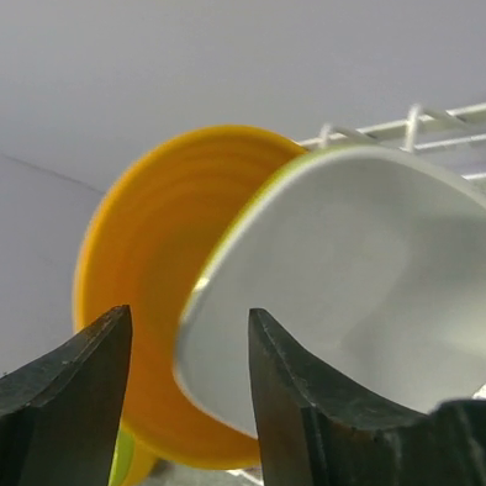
- Rotating the image by a full turn, which half holds the orange bowl at column 165, row 214, right or left?
(A) left (B) right
- A
- If this photo were printed as a transparency, would the pale white bowl at column 390, row 265 appear on the right or left when viewed face-up?
(A) right (B) left
- A
